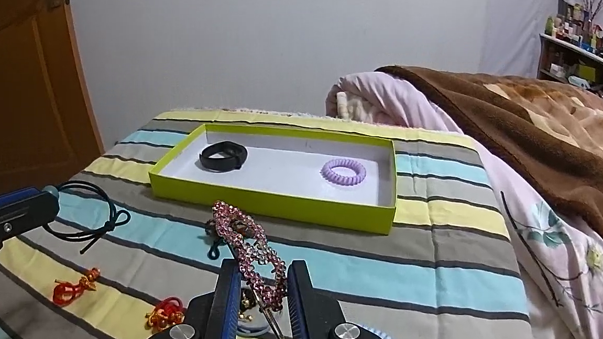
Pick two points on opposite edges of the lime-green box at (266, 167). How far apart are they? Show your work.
Actual span: about 29.2 cm
Edges: (167, 152), (396, 188)
Span in pixels = sqrt((396 - 167)^2 + (188 - 152)^2) = 232 px
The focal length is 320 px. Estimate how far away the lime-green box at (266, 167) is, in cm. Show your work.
Distance from the camera = focal length * actual span / span in pixels = 320 * 29.2 / 232 = 40.3 cm
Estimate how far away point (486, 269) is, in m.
0.243
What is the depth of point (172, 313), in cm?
23.3
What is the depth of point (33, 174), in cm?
114.4
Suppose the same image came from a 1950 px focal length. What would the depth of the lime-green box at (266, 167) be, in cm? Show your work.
Distance from the camera = focal length * actual span / span in pixels = 1950 * 29.2 / 232 = 245.4 cm
